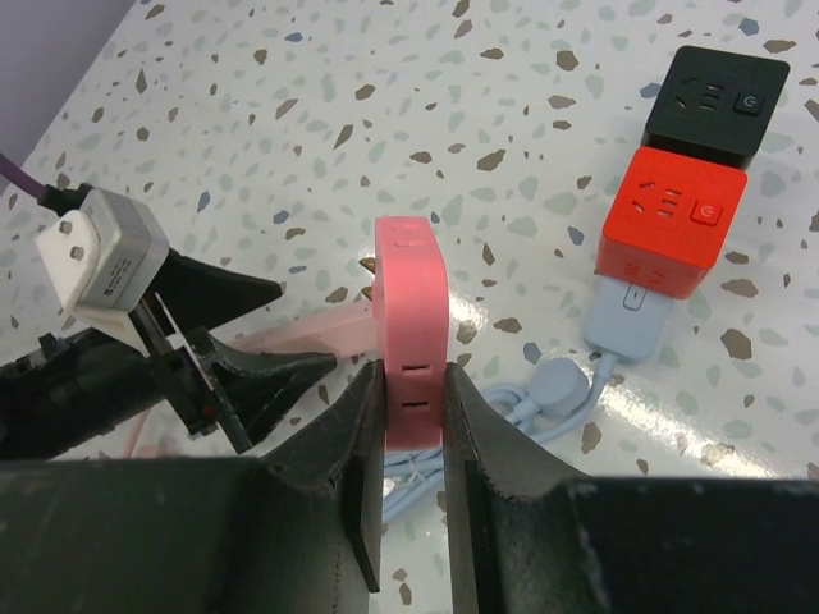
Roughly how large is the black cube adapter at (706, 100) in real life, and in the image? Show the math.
Physical size ≈ 5.8 cm
Endpoints: (660, 89), (769, 117)
Size in the image = sqrt((769 - 660)^2 + (117 - 89)^2) = 113 px
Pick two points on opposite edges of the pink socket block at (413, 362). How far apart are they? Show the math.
Physical size ≈ 6.9 cm
Endpoints: (407, 216), (417, 448)
Size in the image = sqrt((417 - 407)^2 + (448 - 216)^2) = 232 px
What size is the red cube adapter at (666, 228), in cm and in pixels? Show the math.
Physical size ≈ 7.7 cm
Endpoints: (647, 287), (690, 157)
Size in the image = sqrt((690 - 647)^2 + (287 - 157)^2) = 137 px
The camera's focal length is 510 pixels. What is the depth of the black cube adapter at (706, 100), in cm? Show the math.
Distance = focal length * physical size / size in the image = 510 * 5.8 / 113 = 26.2 cm
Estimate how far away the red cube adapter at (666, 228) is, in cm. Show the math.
Distance = focal length * physical size / size in the image = 510 * 7.7 / 137 = 28.7 cm
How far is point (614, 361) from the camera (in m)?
0.323
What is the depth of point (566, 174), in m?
0.379
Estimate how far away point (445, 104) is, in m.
0.423
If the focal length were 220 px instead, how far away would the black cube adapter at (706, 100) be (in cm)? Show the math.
Distance = focal length * physical size / size in the image = 220 * 5.8 / 113 = 11.3 cm
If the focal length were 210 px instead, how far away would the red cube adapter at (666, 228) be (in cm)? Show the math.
Distance = focal length * physical size / size in the image = 210 * 7.7 / 137 = 11.8 cm
